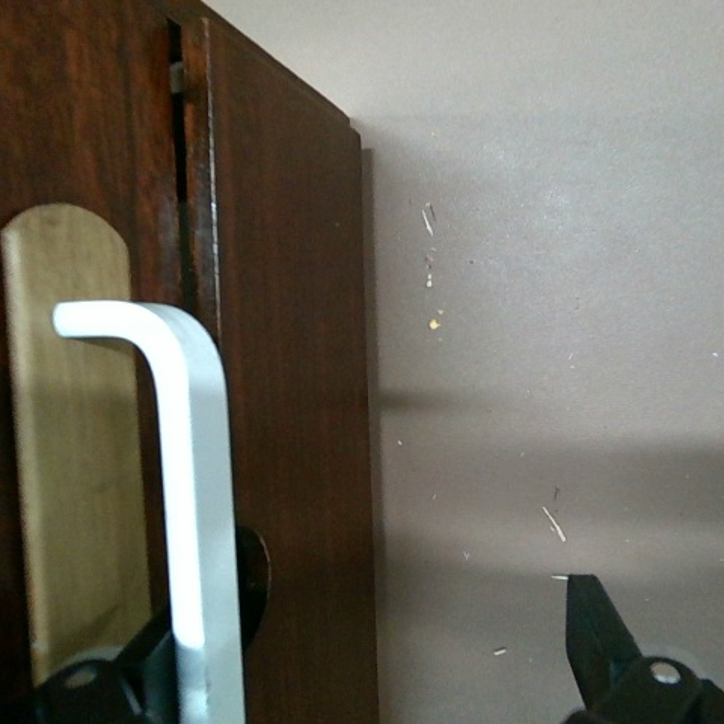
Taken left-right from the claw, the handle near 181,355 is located 4 cm to the left.
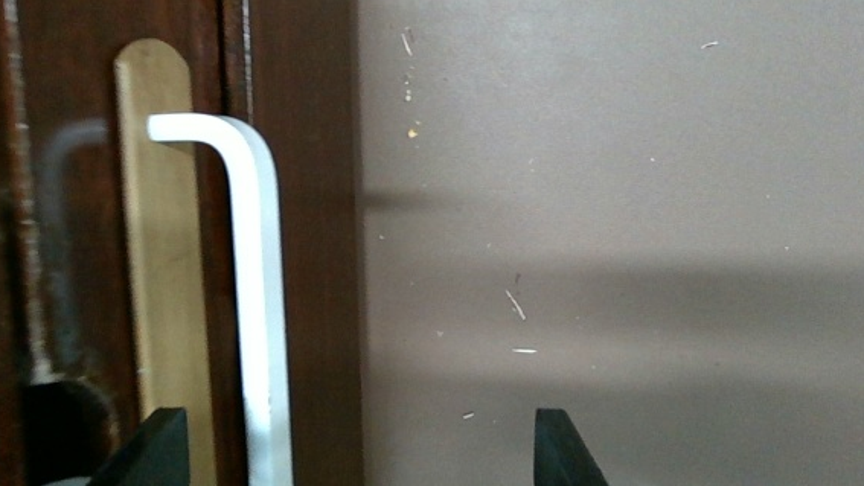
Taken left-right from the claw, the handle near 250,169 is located 3 cm to the left.
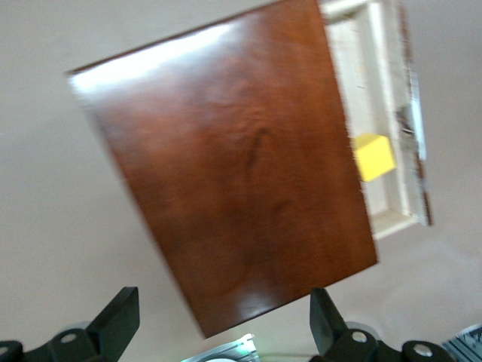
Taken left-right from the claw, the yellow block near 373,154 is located 20 cm to the right.
